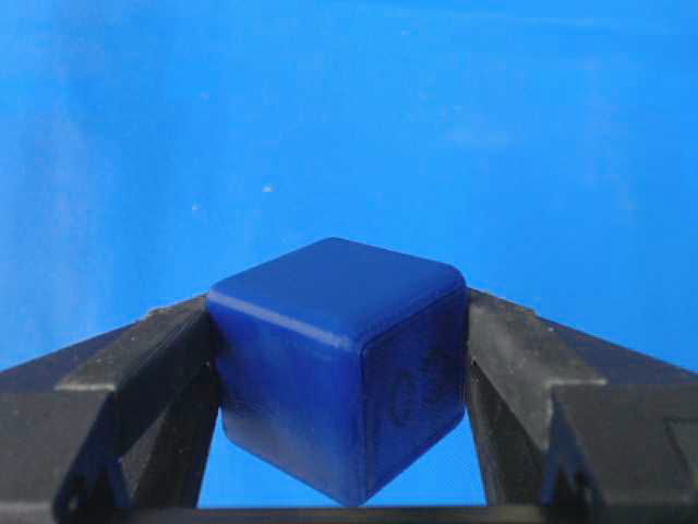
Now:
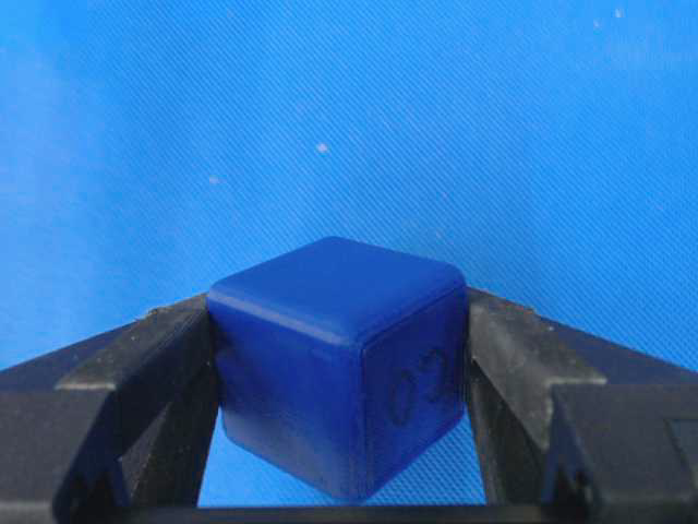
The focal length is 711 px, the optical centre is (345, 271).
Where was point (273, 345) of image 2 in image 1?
moved
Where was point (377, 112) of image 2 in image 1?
[314, 169]
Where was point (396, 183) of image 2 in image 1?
[326, 215]
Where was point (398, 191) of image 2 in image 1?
[327, 220]
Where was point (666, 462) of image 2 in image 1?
on the gripper
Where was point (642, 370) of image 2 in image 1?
on the gripper
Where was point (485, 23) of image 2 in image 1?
[385, 114]
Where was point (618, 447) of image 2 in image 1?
on the gripper
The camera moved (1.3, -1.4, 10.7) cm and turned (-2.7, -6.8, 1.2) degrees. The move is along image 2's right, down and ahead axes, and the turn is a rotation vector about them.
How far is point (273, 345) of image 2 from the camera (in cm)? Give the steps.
Same point in image 1: it moved, so can't triangulate
Estimated depth ≈ 13.0 cm
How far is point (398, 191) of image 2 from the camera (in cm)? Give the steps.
Same point in image 1: (327, 220)
Lens distortion: small
With the camera's turn undone = (327, 220) rotated by (2.7, 6.8, -1.2) degrees = (410, 185)
Shift in x = 410 - 398 = 12 px
Pixels from centre = 410 - 345 = 65 px
Depth = (focal length * move right - pixels from centre * move ahead) / shift = (711 * 1.3 - 65 * 10.7) / 12 = (924.3 - 695.5) / 12 = 228.8 / 12 = 19.1 cm
